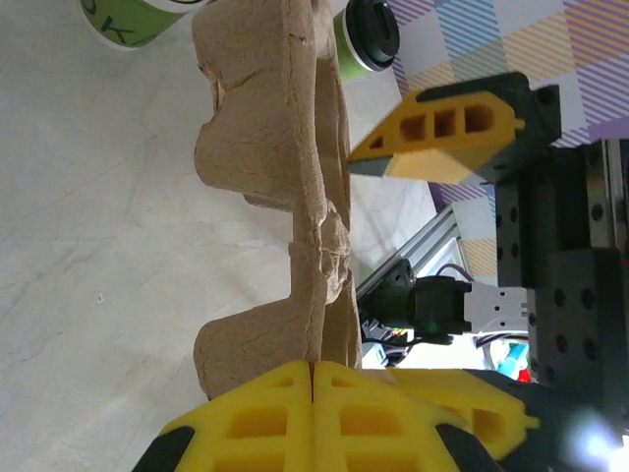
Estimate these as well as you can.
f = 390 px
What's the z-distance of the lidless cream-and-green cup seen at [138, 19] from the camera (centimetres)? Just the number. 30.4
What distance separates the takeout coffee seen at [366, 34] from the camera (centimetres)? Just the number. 43.7
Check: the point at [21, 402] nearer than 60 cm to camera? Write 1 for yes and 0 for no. 1
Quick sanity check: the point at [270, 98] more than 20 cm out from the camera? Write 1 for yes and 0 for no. 0
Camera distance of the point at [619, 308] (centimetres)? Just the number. 12.1
